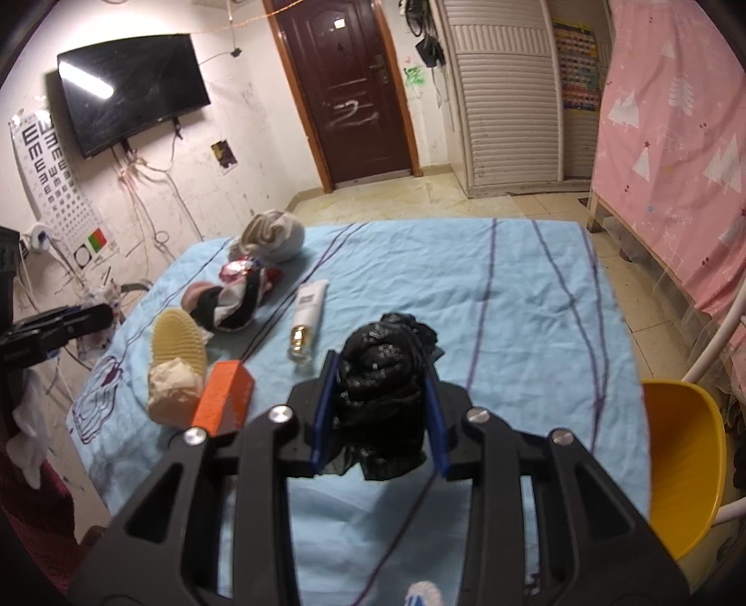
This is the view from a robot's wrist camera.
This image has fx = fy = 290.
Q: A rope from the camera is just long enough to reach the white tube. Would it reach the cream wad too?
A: yes
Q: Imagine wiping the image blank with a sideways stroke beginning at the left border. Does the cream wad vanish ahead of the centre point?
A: yes
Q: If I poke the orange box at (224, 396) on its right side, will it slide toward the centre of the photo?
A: no
